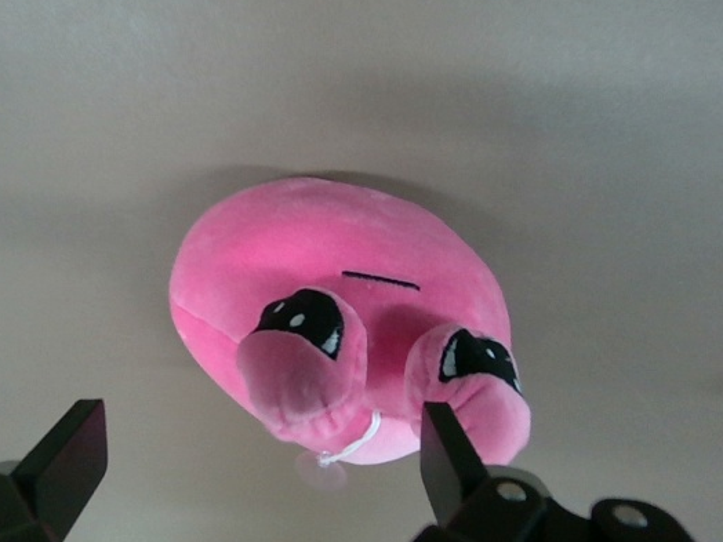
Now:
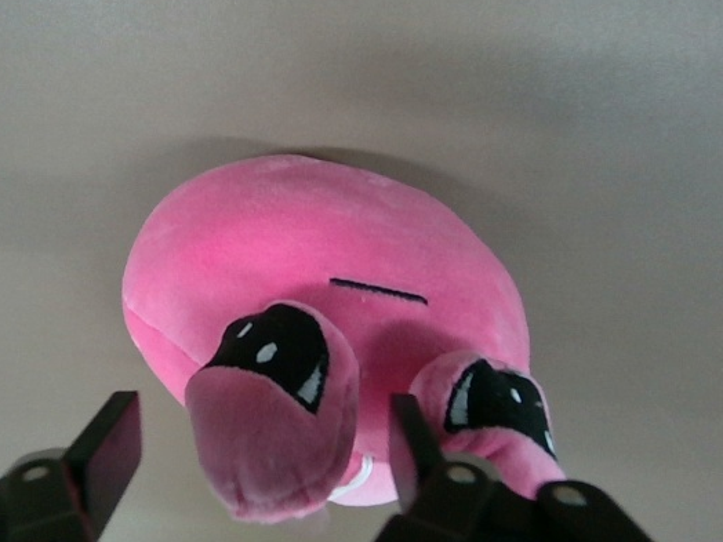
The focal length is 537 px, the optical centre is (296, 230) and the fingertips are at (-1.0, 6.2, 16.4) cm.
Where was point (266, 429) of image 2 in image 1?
[300, 369]
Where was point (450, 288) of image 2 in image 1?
[437, 278]
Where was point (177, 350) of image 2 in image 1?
[220, 335]
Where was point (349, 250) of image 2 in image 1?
[357, 249]
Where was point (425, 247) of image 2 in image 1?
[417, 246]
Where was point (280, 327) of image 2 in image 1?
[306, 304]
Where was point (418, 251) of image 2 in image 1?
[411, 249]
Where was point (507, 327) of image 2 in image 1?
[486, 309]
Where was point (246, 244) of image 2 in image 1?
[275, 248]
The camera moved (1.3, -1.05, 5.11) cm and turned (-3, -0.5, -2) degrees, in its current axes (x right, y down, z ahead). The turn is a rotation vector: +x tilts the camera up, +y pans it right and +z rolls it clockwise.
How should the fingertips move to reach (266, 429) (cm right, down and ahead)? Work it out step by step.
Match in image 1: (300, 369)
Lens distortion: small
Without the rotation = (300, 369) rotated by (3, 0.5, 2) degrees = (300, 340)
Parallax in y = 340 - 429 = -89 px
Pixels from centre = 340 - 230 = 110 px
Depth = (focal length * move down - pixels from centre * move ahead) / parallax = (537 * (-1.05) - 110 * 5.11) / (-89) = (-563.85 - 562.1) / (-89) = -1125.95 / (-89) = 12.7 cm
Right of the camera = (x - centre x) * depth / focal length = (266 - 296) * 12.7 / 537 = -0.7 cm
Down from the camera = (y - centre y) * depth / focal length = (429 - 230) * 12.7 / 537 = 4.7 cm
Offset = (right, down, depth) - fingertips = (-0.7, 4.7, 12.7) - (-1.0, 6.2, 16.4) = (0.3, -1.5, -3.7) cm
If I closed now, would that point be between the fingertips? maybe
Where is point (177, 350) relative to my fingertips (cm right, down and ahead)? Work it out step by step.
Match in image 1: (220, 335)
Lens distortion: small
Without the rotation = (220, 335) rotated by (3, 0.5, 2) degrees = (222, 303)
Parallax in y = 303 - 350 = -47 px
Pixels from centre = 303 - 230 = 73 px
Depth = (focal length * move down - pixels from centre * move ahead) / parallax = (537 * (-1.05) - 73 * 5.11) / (-47) = (-563.85 - 373.03) / (-47) = -936.88 / (-47) = 19.9 cm
Right of the camera = (x - centre x) * depth / focal length = (177 - 296) * 19.9 / 537 = -4.4 cm
Down from the camera = (y - centre y) * depth / focal length = (350 - 230) * 19.9 / 537 = 4.4 cm
Offset = (right, down, depth) - fingertips = (-4.4, 4.4, 19.9) - (-1.0, 6.2, 16.4) = (-3.4, -1.8, 3.5) cm
If I closed now, would that point be between the fingertips? no
